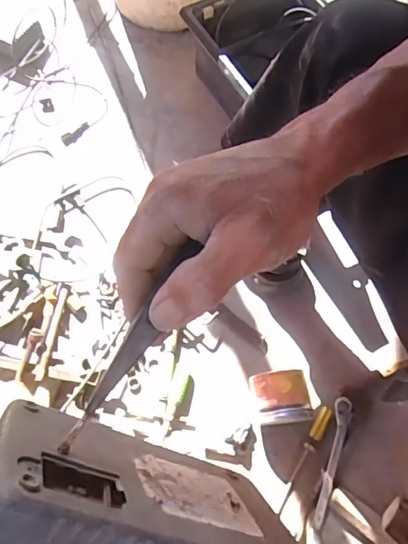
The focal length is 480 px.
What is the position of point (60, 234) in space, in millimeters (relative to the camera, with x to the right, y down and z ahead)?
(-250, -67, 837)

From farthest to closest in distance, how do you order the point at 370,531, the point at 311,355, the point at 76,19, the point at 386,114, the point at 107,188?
the point at 76,19 > the point at 107,188 > the point at 311,355 > the point at 370,531 > the point at 386,114

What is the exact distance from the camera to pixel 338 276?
83.0 centimetres

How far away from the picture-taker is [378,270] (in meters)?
0.487

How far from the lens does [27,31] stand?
973mm

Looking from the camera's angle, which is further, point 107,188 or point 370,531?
point 107,188

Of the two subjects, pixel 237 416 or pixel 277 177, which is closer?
pixel 277 177

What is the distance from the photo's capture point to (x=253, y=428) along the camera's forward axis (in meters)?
0.732

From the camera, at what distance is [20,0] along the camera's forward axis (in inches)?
38.79

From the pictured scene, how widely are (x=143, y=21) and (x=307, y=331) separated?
2.433 feet

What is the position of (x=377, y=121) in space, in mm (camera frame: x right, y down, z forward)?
(98, -85, 262)

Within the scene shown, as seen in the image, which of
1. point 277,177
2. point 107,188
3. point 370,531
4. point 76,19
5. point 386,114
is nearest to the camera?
point 277,177

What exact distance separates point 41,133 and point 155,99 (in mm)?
235

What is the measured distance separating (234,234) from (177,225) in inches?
1.30

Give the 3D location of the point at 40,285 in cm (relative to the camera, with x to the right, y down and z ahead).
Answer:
(-26.9, 1.9, 80.2)

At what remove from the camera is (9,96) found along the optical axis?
0.949 metres

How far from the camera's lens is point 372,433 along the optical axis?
736 mm

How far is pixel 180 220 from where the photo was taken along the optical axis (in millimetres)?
237

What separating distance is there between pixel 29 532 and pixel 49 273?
0.659 meters

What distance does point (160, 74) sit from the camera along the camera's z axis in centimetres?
94.6

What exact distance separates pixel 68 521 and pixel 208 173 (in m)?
0.157

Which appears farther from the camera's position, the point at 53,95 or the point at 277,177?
the point at 53,95

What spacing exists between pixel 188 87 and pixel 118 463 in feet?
2.746
